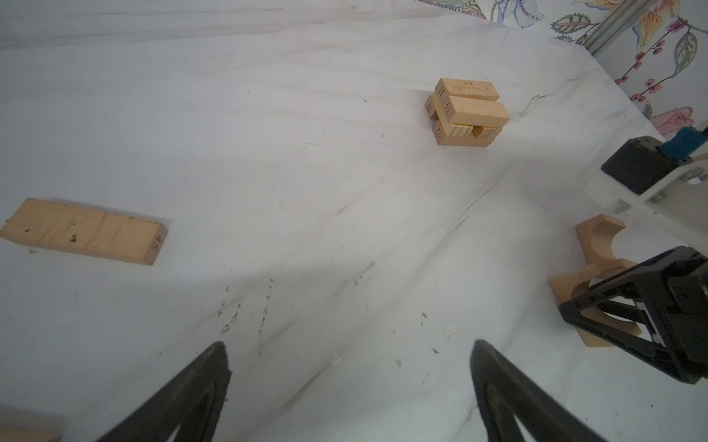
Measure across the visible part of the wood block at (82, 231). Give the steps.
Physical span: about 2.7 cm
Edges: (79, 254), (87, 208)
Span in pixels = sqrt((87 - 79)^2 + (254 - 208)^2) = 47 px
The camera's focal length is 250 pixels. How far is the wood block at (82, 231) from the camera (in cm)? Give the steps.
Depth = focal length * physical span / span in pixels = 250 * 2.7 / 47 = 14.4 cm
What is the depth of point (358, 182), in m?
0.242
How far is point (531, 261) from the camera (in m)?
0.254
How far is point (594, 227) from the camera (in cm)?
27.5
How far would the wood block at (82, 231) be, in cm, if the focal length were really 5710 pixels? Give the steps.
Depth = focal length * physical span / span in pixels = 5710 * 2.7 / 47 = 328.0 cm
